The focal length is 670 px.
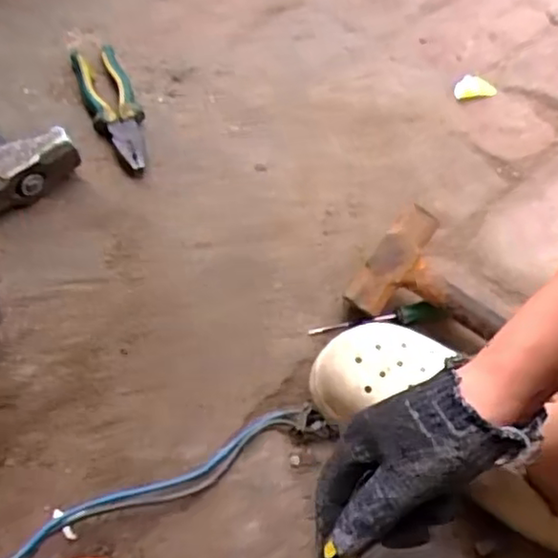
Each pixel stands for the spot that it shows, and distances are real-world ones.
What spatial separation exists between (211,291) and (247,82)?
0.289 meters

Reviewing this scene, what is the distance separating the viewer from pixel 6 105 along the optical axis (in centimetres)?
71.5

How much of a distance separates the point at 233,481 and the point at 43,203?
32.5cm

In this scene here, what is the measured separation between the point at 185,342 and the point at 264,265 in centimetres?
10.9

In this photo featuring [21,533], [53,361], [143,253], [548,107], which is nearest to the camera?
[21,533]

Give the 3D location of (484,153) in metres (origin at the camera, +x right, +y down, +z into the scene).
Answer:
(0.224, -0.137, 0.736)

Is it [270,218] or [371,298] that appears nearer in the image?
[371,298]

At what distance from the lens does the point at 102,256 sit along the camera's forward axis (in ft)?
2.019

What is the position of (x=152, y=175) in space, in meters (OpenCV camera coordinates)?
(-0.127, -0.104, 0.669)

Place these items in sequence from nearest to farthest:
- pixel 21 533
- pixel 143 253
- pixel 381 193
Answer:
pixel 21 533
pixel 143 253
pixel 381 193

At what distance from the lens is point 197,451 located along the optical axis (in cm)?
52.5

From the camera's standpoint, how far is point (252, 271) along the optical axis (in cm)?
62.7

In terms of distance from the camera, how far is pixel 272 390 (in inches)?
22.02

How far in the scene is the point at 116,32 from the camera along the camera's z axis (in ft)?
2.619

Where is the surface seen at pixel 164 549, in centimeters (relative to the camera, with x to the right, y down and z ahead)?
(-8.1, 19.3, 47.9)

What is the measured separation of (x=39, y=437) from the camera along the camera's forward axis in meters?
0.519

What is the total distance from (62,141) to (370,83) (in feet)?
1.177

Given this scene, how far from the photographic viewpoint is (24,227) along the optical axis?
618 millimetres

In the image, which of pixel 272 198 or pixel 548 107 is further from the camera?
pixel 548 107

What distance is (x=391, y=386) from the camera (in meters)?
0.510

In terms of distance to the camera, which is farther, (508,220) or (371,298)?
(508,220)

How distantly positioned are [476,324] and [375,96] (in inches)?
12.47

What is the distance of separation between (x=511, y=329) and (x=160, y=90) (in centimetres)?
52.2
